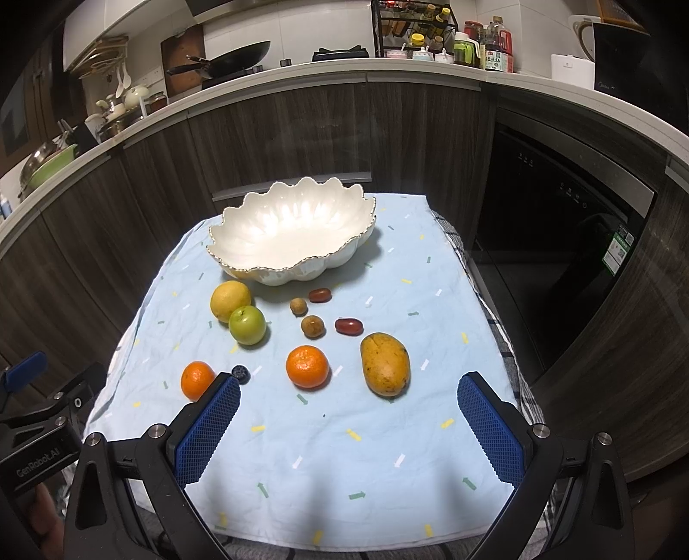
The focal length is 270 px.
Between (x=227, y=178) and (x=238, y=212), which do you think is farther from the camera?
(x=227, y=178)

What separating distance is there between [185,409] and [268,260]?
37.2 centimetres

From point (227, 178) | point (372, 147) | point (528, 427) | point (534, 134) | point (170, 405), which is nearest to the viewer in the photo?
point (528, 427)

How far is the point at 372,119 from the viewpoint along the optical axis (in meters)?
0.666

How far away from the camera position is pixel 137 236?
32.81 inches

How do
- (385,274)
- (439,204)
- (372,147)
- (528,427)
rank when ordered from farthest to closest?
(439,204)
(372,147)
(385,274)
(528,427)

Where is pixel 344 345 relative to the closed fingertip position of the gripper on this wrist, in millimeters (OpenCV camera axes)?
(-6, 20, 181)

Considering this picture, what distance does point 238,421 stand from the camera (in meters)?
0.245

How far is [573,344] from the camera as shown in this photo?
0.405 meters

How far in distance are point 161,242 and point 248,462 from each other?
1.128 m

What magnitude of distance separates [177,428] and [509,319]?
2.800 ft

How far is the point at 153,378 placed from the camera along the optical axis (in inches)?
11.05

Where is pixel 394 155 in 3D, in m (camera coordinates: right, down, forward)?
(0.145, -0.449, 0.751)

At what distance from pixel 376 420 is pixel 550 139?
64.9cm

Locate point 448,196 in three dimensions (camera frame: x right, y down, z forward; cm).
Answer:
(35.3, -35.7, 84.8)

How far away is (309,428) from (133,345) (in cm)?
31.8

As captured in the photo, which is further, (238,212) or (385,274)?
(238,212)

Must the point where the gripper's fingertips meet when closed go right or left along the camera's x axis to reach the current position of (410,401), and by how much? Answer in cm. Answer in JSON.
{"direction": "right", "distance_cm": 6.1}

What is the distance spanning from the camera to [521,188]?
57.1 cm

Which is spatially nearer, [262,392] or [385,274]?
[262,392]

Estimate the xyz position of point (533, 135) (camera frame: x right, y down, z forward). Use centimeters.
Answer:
(44.9, -39.5, 44.0)

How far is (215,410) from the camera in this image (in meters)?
0.083

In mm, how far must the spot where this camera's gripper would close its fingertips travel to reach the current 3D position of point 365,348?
150

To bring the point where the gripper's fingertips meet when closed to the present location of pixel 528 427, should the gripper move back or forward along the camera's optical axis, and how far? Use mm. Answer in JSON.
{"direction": "back", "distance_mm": 65}

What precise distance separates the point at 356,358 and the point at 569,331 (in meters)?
0.543

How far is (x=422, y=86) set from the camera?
57.5 cm

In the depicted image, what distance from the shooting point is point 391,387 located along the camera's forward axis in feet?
0.791
